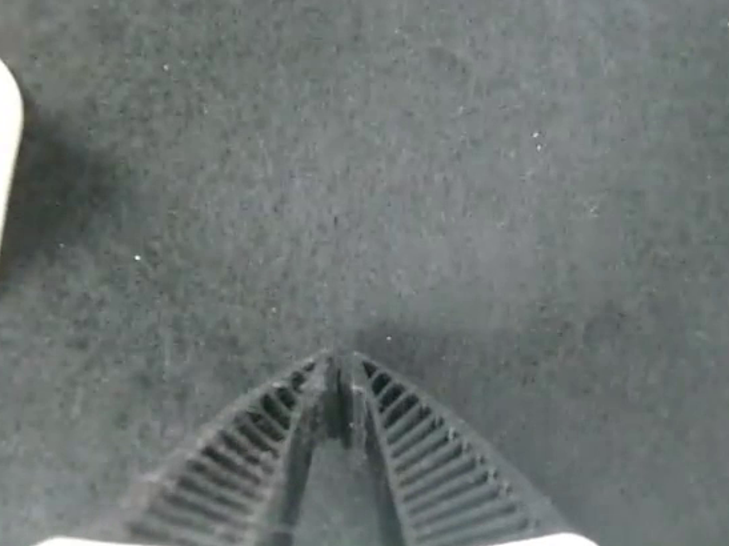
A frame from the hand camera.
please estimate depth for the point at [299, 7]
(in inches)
Depth: 5.7 in.
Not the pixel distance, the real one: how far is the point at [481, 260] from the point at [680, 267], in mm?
Estimated: 46 mm.
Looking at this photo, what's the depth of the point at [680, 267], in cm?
It's roughly 13.8 cm from the lens.
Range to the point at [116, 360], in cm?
The camera is 13.7 cm from the point at [116, 360].
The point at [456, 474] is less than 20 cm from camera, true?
yep
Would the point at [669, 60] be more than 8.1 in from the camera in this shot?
nope
